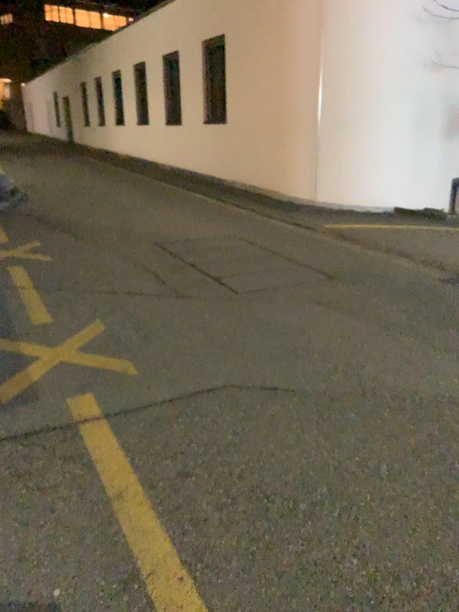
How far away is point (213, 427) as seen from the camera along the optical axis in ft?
8.92

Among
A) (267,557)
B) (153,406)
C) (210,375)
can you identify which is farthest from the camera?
(210,375)

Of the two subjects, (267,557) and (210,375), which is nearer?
(267,557)

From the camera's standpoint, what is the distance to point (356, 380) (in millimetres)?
3240

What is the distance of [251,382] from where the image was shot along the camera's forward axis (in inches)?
126

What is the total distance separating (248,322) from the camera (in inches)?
162

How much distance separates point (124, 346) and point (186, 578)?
1993 millimetres

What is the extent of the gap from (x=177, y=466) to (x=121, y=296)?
2454 mm

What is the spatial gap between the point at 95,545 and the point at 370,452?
1.35 meters

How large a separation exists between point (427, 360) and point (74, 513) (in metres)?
2.49

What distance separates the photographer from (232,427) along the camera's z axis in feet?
8.92

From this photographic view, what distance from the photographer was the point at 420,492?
2254mm

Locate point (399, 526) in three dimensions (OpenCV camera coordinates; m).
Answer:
(0.69, 0.91, 2.07)

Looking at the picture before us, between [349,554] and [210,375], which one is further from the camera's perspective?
[210,375]

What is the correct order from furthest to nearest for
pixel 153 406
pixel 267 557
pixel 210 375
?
pixel 210 375, pixel 153 406, pixel 267 557

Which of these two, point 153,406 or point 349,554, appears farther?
point 153,406

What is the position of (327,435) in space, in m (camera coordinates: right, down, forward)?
(0.51, 0.71, 2.67)

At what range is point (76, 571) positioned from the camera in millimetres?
1839

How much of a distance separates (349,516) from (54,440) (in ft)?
4.75

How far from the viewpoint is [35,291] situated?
468 centimetres

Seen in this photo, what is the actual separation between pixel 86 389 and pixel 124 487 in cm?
94

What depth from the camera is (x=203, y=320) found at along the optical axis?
4.13 metres

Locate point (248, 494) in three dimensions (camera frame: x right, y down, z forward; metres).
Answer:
(0.09, 0.85, 2.23)
